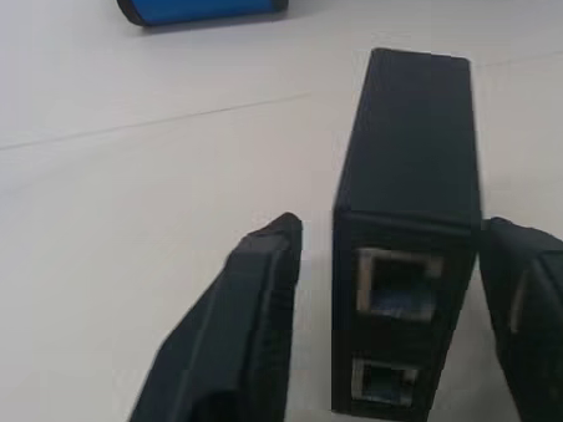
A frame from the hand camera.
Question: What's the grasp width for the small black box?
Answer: 2.1 centimetres

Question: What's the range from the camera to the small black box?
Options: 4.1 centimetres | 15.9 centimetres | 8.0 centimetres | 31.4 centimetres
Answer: 8.0 centimetres

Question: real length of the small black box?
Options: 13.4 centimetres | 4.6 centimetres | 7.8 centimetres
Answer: 7.8 centimetres

